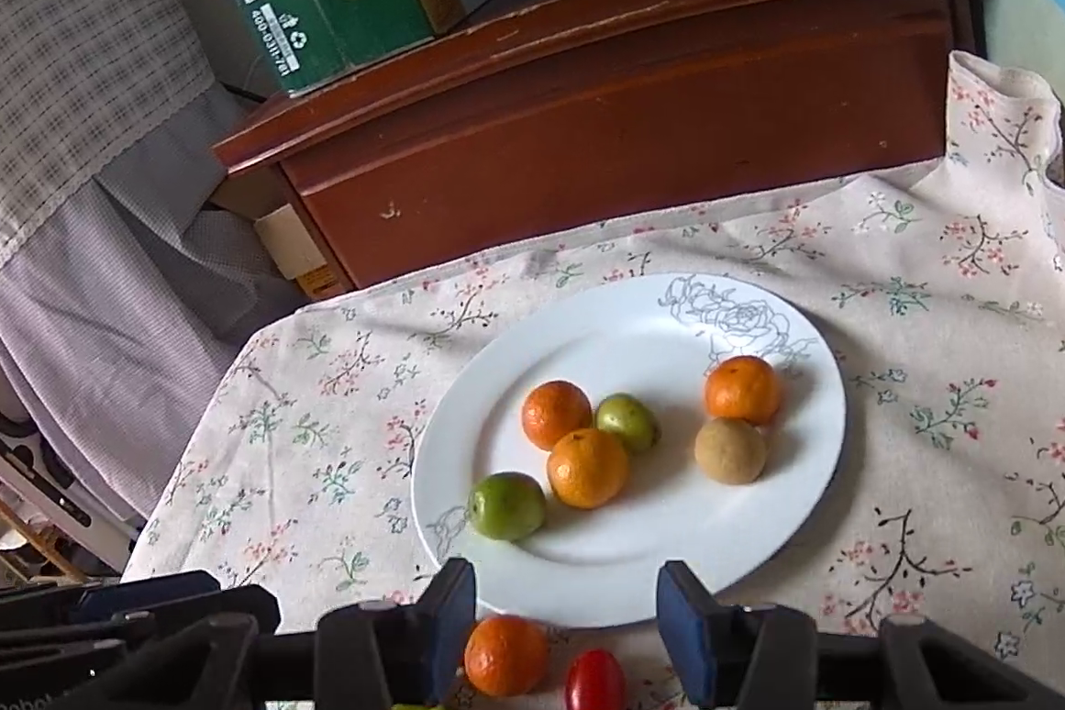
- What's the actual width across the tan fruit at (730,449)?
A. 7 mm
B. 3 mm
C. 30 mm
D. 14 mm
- C
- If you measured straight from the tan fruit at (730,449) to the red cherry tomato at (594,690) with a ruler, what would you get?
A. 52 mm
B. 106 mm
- B
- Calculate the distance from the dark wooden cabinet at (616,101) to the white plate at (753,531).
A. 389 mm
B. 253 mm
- B
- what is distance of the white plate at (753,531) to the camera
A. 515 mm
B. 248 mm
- B
